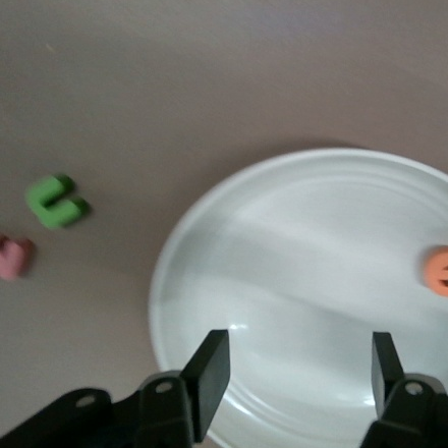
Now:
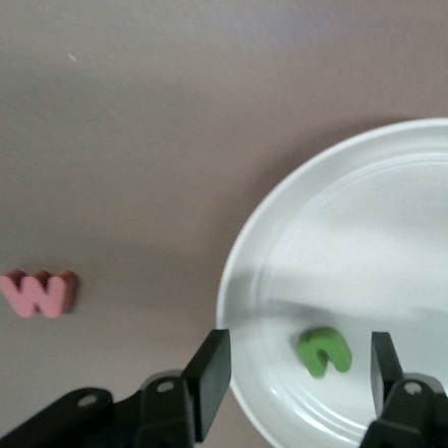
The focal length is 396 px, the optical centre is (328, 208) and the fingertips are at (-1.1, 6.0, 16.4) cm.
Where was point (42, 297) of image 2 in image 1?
[1, 260]
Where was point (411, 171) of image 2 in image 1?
[348, 188]
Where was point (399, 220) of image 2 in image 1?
[332, 227]
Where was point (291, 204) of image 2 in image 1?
[246, 191]
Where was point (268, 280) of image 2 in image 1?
[211, 253]
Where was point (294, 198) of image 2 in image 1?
[246, 187]
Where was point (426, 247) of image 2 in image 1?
[350, 256]
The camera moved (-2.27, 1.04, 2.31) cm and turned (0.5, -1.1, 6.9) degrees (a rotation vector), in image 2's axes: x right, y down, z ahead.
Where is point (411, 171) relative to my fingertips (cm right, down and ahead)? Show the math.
In image 1: (348, 188)
Lens distortion: small
Corrected for the turn = (348, 188) rotated by (-0.5, 1.1, -6.9) degrees = (353, 189)
Shift in x = 353 - 411 = -58 px
Pixels from centre = 353 - 328 = 25 px
Depth = (focal length * move right - pixels from centre * move ahead) / shift = (396 * (-2.27) - 25 * 2.31) / (-58) = (-898.92 - 57.75) / (-58) = -956.67 / (-58) = 16.5 cm
Right of the camera = (x - centre x) * depth / focal length = (411 - 328) * 16.5 / 396 = 3.5 cm
Down from the camera = (y - centre y) * depth / focal length = (171 - 208) * 16.5 / 396 = -1.5 cm
From the fingertips = (right, down, depth) - fingertips = (3.5, -1.5, 16.5) - (-1.1, 6.0, 16.4) = (4.6, -7.5, 0.1) cm
Between the fingers? no
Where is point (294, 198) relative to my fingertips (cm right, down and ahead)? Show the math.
In image 1: (246, 187)
Lens distortion: small
Corrected for the turn = (246, 187) rotated by (-0.5, 1.1, -6.9) degrees = (252, 200)
Shift in x = 252 - 294 = -42 px
Pixels from centre = 252 - 328 = -76 px
Depth = (focal length * move right - pixels from centre * move ahead) / shift = (396 * (-2.27) - (-76) * 2.31) / (-42) = (-898.92 - (-175.56)) / (-42) = -723.36 / (-42) = 17.2 cm
Right of the camera = (x - centre x) * depth / focal length = (294 - 328) * 17.2 / 396 = -1.5 cm
Down from the camera = (y - centre y) * depth / focal length = (198 - 208) * 17.2 / 396 = -0.4 cm
From the fingertips = (right, down, depth) - fingertips = (-1.5, -0.4, 17.2) - (-1.1, 6.0, 16.4) = (-0.4, -6.4, 0.8) cm
Between the fingers? no
